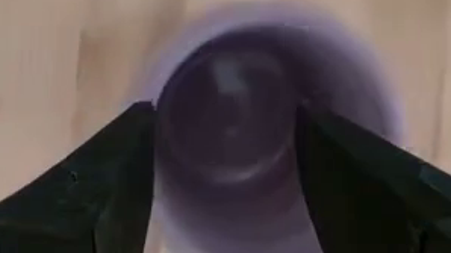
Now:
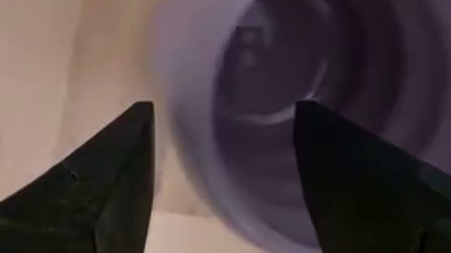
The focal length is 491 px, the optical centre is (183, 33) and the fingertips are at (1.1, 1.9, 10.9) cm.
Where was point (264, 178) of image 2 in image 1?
[249, 225]
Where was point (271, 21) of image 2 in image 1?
[241, 79]
